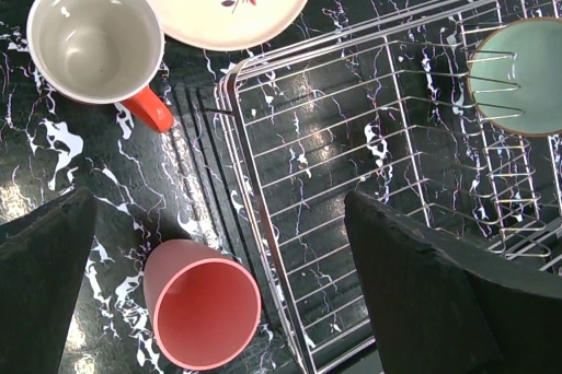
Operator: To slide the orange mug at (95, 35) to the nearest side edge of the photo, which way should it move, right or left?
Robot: left
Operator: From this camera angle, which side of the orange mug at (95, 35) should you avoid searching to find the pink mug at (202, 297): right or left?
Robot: left
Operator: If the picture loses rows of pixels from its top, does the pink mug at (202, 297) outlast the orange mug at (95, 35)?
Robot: yes
